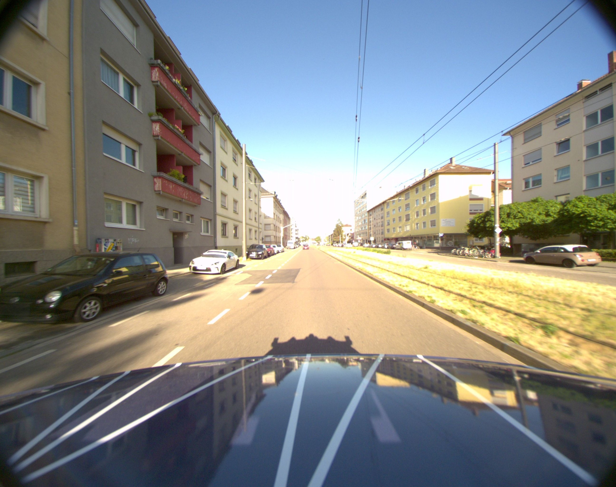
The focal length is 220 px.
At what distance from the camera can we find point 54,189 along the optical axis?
7.69 m

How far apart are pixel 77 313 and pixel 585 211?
27.0 m

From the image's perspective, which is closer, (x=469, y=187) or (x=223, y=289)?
(x=223, y=289)

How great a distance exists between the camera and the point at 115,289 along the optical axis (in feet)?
17.5

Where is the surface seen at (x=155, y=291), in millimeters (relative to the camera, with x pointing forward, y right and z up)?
(6818, -4841, -1437)

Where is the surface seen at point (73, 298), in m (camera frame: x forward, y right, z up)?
(4.45, -4.85, -1.09)

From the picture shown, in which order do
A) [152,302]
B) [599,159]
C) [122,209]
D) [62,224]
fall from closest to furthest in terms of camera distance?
[152,302] → [62,224] → [122,209] → [599,159]

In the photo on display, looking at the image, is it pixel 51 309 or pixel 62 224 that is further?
pixel 62 224

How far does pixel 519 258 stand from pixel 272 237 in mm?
47071

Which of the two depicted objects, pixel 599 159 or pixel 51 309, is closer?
pixel 51 309

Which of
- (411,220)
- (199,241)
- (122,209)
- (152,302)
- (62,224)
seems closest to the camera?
(152,302)

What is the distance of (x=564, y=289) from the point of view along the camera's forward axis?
6185 mm

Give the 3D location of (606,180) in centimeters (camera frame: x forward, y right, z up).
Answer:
(2047, 2812, 621)

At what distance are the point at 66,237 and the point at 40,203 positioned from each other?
1334 millimetres

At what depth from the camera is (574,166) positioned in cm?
2102

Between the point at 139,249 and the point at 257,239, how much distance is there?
85.4 feet

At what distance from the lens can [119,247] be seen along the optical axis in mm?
9748

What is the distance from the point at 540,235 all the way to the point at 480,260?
26.2 feet

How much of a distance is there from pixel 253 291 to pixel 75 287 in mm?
4569

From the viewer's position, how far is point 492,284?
6.83 meters

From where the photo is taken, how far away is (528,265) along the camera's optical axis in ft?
50.9

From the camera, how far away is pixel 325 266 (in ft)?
46.9

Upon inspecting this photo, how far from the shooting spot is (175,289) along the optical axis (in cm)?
875
